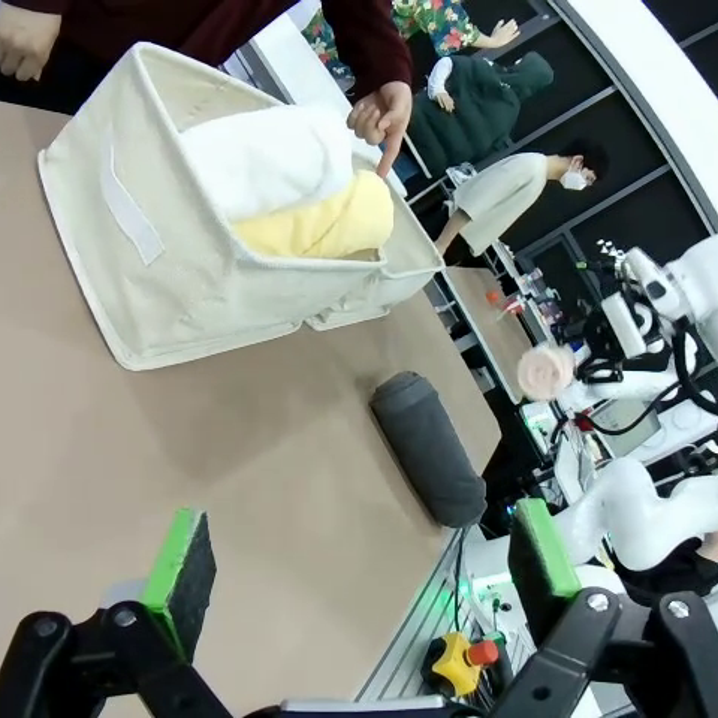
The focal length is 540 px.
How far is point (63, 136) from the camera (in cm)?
37.2
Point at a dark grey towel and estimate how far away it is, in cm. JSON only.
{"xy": [406, 404], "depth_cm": 64.3}
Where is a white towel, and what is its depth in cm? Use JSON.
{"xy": [262, 163], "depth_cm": 39.2}
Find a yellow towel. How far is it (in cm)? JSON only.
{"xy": [349, 223], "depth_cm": 50.4}
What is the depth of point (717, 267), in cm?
58.2
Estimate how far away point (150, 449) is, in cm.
36.0
